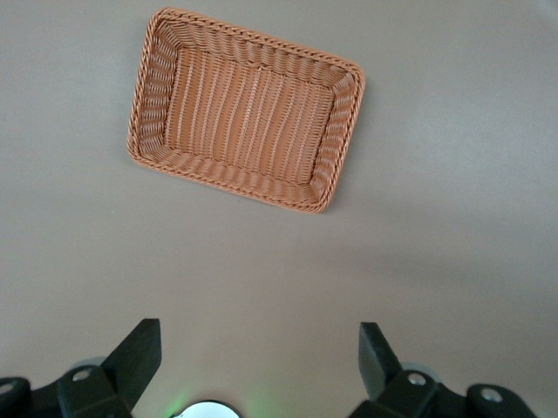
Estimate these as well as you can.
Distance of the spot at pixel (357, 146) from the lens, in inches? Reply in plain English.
Relative to the camera, the spot at pixel (357, 146) sits at a depth of 23.3 in.
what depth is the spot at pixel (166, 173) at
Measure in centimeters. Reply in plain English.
In camera coordinates, the spot at pixel (166, 173) has a depth of 60.9 cm.
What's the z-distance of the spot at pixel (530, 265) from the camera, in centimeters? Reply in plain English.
Along the camera's viewing axis, the spot at pixel (530, 265) is 62.9 cm out.
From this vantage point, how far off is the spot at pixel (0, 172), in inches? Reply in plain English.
In this image, the depth of the spot at pixel (0, 172) is roughly 24.2 in.
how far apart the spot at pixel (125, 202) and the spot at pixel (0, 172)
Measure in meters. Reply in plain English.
The segment joining the spot at pixel (125, 202) and the spot at pixel (0, 172) has a length of 0.235 m.
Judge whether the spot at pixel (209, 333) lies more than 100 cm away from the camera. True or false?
false
